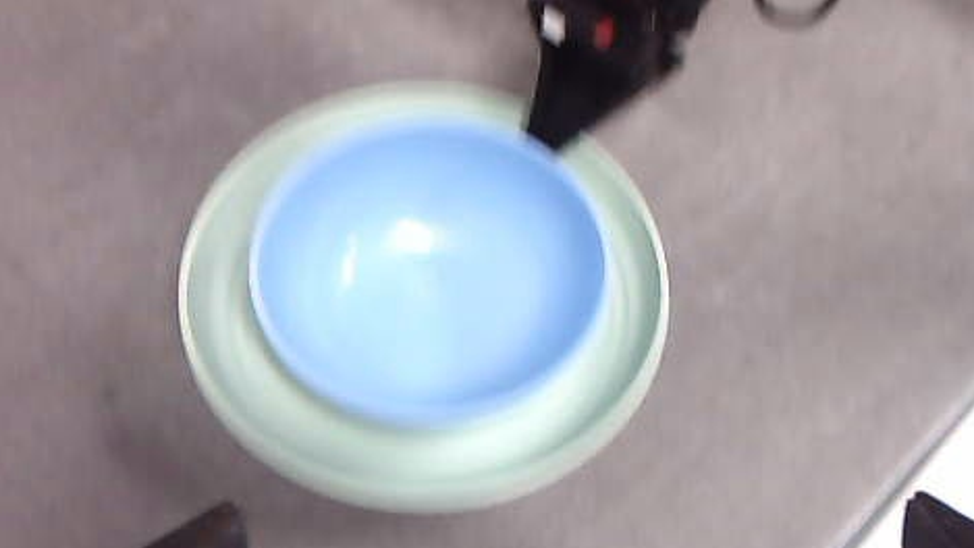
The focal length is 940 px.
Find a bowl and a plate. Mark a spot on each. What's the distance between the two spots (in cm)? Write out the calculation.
Bowl: at (428, 266), depth ≈ 42.6 cm
Plate: at (275, 424), depth ≈ 37.1 cm
Gap across the image ≈ 8.2 cm
Depth gap = 42.6 − 37.1 = 5.5 cm
Distance = √(gap across the image² + depth gap²) = √(8.2² + 5.5²) = 9.9 cm
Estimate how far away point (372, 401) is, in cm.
37.2
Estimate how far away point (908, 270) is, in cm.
47.2
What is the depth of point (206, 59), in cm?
48.8
